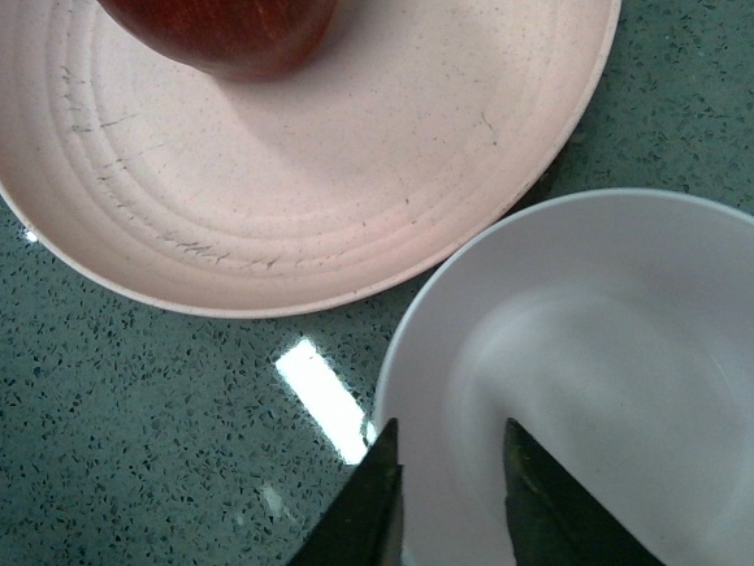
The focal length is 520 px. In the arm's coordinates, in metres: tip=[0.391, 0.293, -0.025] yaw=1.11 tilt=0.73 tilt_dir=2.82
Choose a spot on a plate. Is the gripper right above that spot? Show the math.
Plate: at (306, 178)
Where the gripper would land: (447, 428)
Gap right in the picture ≈ -0.049 m
Gap up in the picture ≈ 0.085 m
Picture right, in the arm's axes = (cos(yaw), sin(yaw)) = (cos(1.11), sin(1.11)) = (0.445, 0.896)
Picture up, in the arm's axes = (-sin(yaw), cos(yaw)) = (-0.896, 0.445)
Move = gap right × picture right + gap up × picture up = -0.049 × (0.445, 0.896) + 0.085 × (-0.896, 0.445) = (-0.098, -0.006) m
Goal = tip + move = (0.391, 0.293) + (-0.098, -0.006) = (0.293, 0.287) m
Distance to move = √((-0.098)² + (-0.006)²) = 0.098 m
Lined up (within 0.02 m)? 0.098 ≥ 0.02, so no
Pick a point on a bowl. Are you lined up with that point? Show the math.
Bowl: at (632, 376)
Where the gripper would land: (447, 428)
Gap right in the picture ≈ 0.058 m
Gap up in the picture ≈ 0.016 m
Picture right, in the arm's axes = (cos(yaw), sin(yaw)) = (cos(1.11), sin(1.11)) = (0.445, 0.896)
Picture up, in the arm's axes = (-sin(yaw), cos(yaw)) = (-0.896, 0.445)
Move = gap right × picture right + gap up × picture up = 0.058 × (0.445, 0.896) + 0.016 × (-0.896, 0.445) = (0.011, 0.059) m
Goal = tip + move = (0.391, 0.293) + (0.011, 0.059) = (0.402, 0.352) m
Distance to move = √(0.011² + 0.059²) = 0.060 m
Lined up (within 0.02 m)? 0.060 ≥ 0.02, so no
